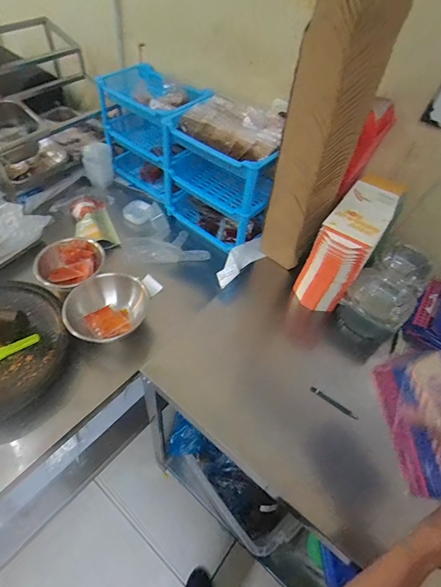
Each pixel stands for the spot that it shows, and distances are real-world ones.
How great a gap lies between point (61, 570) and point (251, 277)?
3.830 feet

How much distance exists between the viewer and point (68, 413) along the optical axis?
0.78 meters

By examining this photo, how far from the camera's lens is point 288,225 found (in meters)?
0.82

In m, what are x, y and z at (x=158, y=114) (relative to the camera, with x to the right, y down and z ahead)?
(-0.166, -0.475, 0.880)

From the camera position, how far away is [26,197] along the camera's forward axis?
3.474 feet

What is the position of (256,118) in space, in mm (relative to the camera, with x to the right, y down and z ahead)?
(90, -443, 850)

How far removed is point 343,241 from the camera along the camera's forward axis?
68.6 centimetres

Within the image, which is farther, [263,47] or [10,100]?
[10,100]

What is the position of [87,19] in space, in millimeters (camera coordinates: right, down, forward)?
(-459, -945, 1112)

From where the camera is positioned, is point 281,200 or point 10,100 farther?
point 10,100

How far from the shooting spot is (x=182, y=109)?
0.88 m

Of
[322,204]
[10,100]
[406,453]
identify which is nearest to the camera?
[406,453]

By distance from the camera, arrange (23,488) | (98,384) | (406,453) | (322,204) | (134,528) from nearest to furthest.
(406,453), (322,204), (98,384), (23,488), (134,528)

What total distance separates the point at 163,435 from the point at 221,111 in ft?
3.12

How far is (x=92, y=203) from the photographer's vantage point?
1026mm

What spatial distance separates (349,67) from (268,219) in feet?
1.24

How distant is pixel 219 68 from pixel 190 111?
28.0 cm

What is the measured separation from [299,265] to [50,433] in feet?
2.30

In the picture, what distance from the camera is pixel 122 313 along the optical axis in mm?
862

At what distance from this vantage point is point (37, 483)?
1141 millimetres

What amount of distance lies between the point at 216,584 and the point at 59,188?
1.36m

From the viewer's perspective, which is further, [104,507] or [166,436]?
[104,507]

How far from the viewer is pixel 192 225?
103.7 cm
